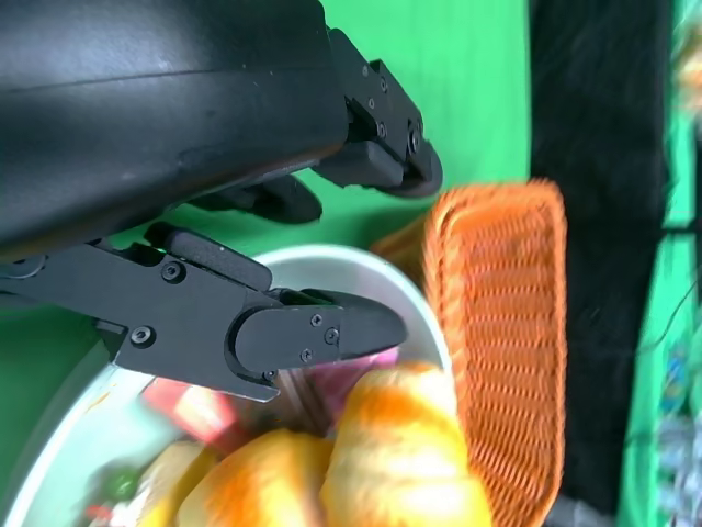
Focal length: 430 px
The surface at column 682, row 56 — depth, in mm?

653mm

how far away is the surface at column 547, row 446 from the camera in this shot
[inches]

15.3in

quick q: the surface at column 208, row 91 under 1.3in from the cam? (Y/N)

N

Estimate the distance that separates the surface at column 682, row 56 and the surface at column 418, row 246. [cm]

69.1cm

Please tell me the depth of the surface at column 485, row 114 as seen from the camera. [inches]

17.0in

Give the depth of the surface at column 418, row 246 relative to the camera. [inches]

9.8in

